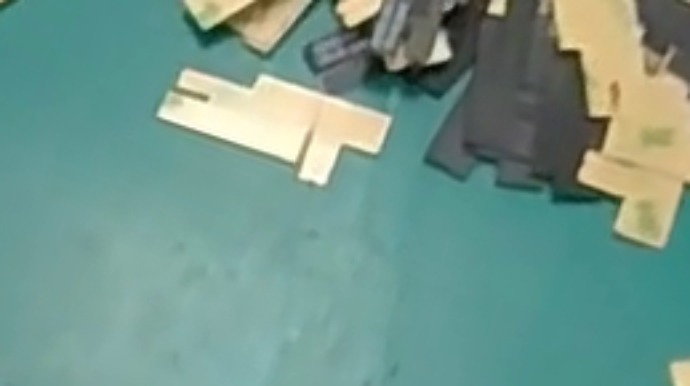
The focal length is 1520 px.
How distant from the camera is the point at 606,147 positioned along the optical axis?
0.282 m

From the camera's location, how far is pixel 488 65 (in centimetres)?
29.1

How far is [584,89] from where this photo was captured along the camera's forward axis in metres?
0.287

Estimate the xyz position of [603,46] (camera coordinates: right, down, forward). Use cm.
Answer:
(4.8, -2.7, 29.0)

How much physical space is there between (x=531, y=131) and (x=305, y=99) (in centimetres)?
4.2

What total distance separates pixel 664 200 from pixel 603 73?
0.089ft

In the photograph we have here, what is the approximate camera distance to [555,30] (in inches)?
11.44

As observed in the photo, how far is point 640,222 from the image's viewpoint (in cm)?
27.9

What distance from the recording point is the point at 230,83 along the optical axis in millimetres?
285

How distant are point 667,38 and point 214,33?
0.086 metres

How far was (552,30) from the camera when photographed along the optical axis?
29.1 centimetres

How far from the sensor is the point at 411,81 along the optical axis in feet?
0.944

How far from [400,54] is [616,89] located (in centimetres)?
4.1

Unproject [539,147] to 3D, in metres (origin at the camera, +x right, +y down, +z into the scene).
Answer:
(0.035, -0.008, 0.282)

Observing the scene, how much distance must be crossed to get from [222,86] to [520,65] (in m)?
0.056

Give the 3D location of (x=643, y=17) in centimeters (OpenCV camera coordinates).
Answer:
(5.6, -3.3, 29.5)

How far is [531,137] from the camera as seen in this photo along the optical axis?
28.2 centimetres
